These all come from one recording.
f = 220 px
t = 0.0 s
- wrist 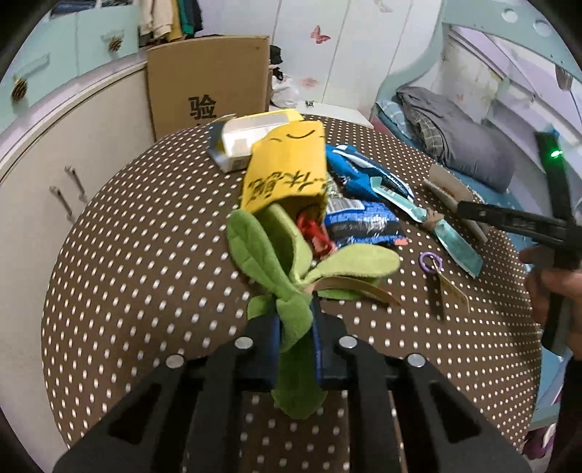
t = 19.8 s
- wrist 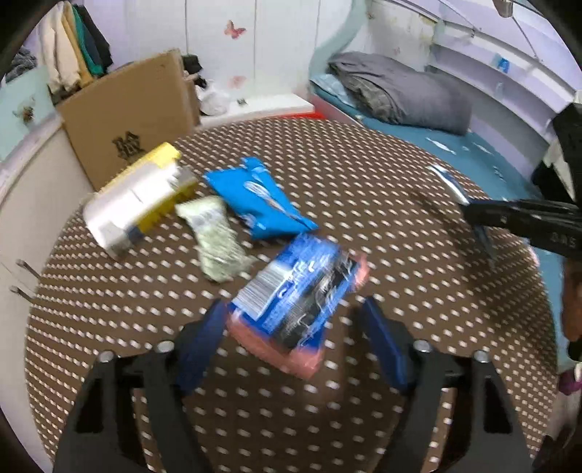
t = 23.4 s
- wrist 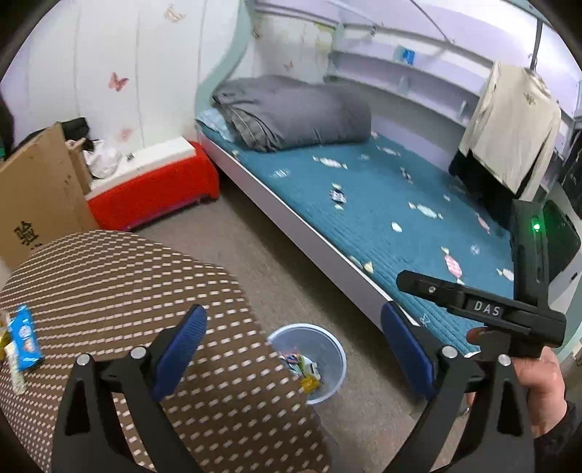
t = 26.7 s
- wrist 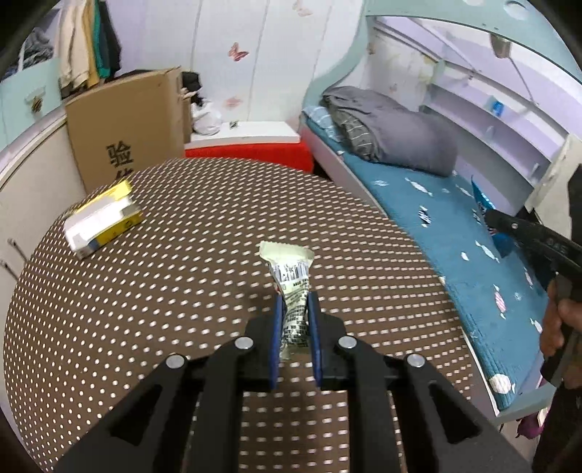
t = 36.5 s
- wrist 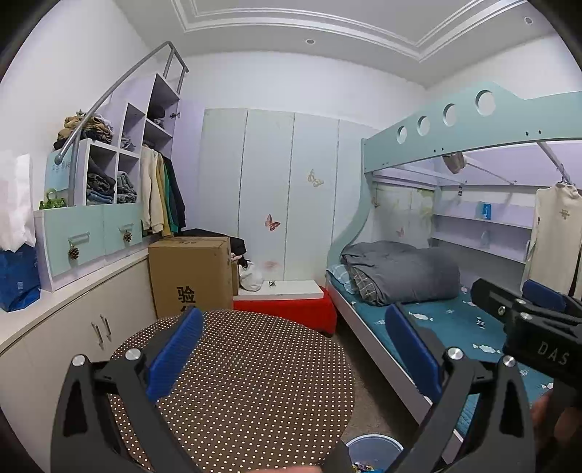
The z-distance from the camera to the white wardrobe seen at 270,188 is 180.8 cm.
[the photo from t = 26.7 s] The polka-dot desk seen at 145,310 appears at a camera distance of 15.9 cm.
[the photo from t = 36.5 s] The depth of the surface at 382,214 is 195.7 cm.
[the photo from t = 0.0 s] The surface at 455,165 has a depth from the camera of 94.9 cm.
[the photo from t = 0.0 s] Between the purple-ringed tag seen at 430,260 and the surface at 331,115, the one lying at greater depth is the surface at 331,115.
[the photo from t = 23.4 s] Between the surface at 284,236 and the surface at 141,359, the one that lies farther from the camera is the surface at 284,236.
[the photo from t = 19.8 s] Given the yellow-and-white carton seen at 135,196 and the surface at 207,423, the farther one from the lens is the yellow-and-white carton seen at 135,196.
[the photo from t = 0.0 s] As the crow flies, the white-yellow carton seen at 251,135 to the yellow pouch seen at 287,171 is 8.1 cm.
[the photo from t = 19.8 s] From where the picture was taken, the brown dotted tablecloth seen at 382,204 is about 18.2 cm away.
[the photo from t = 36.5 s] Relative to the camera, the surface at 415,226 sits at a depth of 201.9 cm.
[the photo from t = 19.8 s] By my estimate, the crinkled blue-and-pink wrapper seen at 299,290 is 11.2 cm from the camera.
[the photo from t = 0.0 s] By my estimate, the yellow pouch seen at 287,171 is 13.6 cm from the camera.
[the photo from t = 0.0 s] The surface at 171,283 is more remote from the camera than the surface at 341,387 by 6.6 cm.
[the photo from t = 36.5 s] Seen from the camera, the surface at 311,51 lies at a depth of 161.3 cm.
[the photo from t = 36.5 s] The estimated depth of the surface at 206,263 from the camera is 112.4 cm.
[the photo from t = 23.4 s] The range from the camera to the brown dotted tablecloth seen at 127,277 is 19.2 cm.
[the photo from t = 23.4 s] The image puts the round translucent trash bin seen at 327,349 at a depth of 64.7 cm.
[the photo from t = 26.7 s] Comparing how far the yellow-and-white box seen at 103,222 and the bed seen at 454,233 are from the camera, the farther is the bed.
